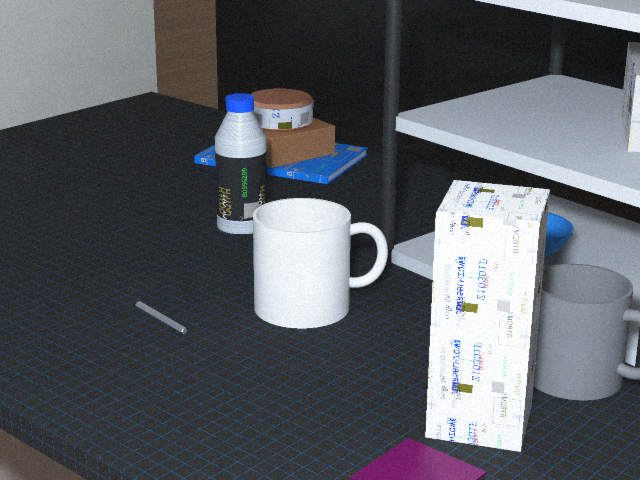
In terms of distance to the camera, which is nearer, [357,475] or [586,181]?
[357,475]

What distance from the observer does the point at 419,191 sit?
142.3 cm

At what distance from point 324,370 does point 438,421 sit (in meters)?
0.140

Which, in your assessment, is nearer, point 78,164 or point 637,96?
point 637,96

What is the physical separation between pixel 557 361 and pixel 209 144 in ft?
2.457

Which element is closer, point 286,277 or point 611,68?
point 286,277

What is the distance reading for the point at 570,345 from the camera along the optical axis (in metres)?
0.948

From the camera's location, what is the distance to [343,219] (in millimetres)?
1106

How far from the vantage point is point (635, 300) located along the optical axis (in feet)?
3.639

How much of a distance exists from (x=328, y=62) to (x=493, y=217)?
3.278 feet

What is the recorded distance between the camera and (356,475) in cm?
85.8

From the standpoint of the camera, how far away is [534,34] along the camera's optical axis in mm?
1543

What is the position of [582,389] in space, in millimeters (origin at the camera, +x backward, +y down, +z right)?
(-961, 120, 211)

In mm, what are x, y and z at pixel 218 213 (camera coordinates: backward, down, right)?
(-1300, -29, -110)

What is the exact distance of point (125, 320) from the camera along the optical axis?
1094 millimetres

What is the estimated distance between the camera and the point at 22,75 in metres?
1.648

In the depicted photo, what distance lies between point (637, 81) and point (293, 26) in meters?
0.860

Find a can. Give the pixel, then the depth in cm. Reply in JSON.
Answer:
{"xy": [283, 109], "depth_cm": 146.6}

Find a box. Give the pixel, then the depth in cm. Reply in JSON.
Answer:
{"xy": [485, 313], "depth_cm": 85.8}
